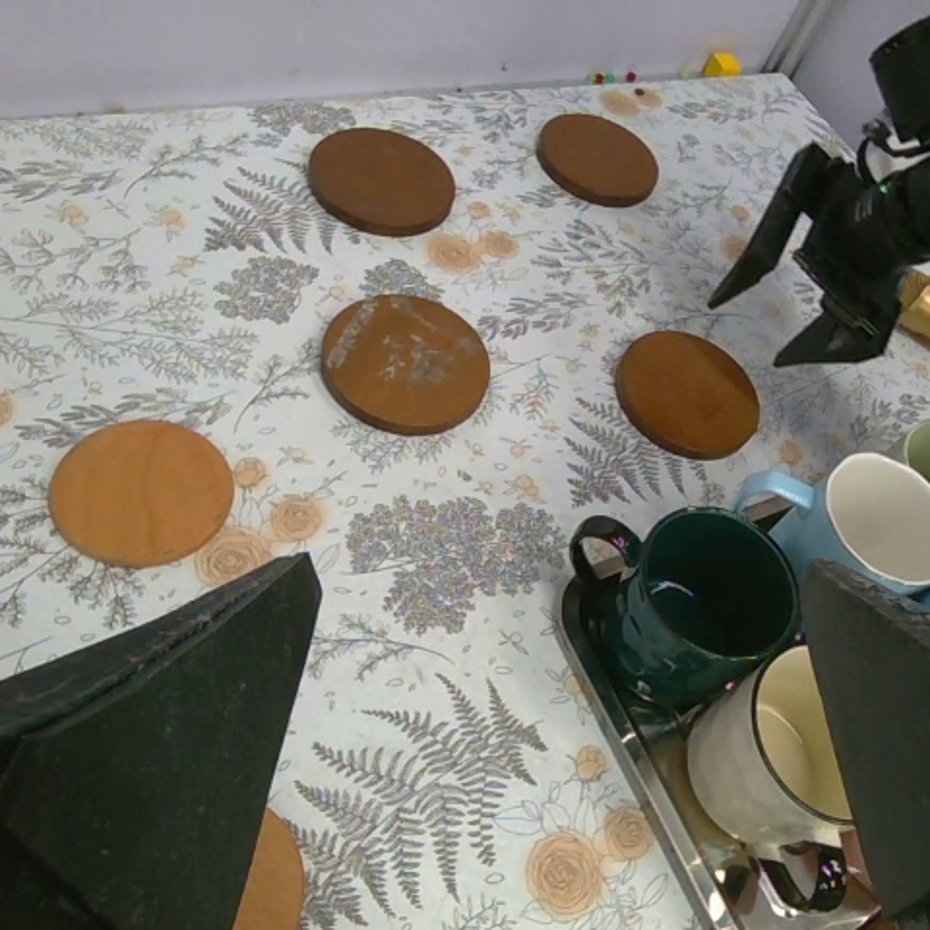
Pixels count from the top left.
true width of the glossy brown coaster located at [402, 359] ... 108 millimeters.
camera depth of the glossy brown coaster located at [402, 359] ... 540 millimeters.
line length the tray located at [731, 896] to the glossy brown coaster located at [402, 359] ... 368 millimeters.
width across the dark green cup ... 104 millimeters.
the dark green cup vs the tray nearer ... The tray.
